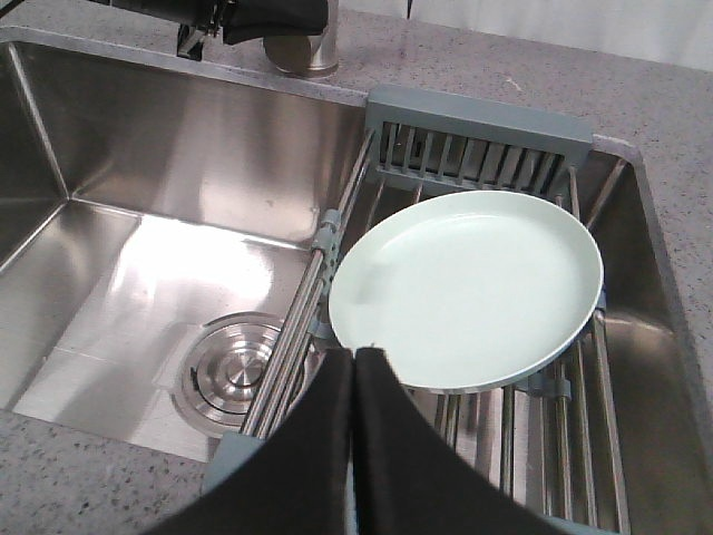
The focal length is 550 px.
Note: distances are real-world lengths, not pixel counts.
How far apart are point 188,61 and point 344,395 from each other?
0.501 m

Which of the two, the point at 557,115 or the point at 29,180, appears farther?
the point at 29,180

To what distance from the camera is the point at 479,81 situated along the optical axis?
54.1cm

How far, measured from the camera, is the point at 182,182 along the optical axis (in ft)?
1.971

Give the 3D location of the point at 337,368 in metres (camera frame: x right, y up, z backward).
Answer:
(-0.004, -0.022, -0.104)

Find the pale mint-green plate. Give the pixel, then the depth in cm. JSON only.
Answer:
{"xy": [468, 288], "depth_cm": 39.5}

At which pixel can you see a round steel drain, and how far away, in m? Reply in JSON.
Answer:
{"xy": [240, 373], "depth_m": 0.515}

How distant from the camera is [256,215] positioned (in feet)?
1.996

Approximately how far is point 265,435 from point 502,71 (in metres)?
0.435

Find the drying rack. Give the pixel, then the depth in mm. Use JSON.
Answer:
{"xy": [479, 138], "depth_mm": 486}

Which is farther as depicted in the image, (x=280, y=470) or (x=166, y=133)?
(x=166, y=133)

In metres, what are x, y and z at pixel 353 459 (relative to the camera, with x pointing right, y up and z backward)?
(-0.001, -0.037, -0.097)

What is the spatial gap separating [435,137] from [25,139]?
0.425 metres

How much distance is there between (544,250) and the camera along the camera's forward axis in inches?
15.56

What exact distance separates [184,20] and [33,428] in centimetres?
27.4

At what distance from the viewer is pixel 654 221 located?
1.305 feet

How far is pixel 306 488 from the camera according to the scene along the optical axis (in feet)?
0.219

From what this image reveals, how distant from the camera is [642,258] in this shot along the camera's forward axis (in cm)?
39.2

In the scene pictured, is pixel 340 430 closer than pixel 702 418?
Yes

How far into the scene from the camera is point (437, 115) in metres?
0.479
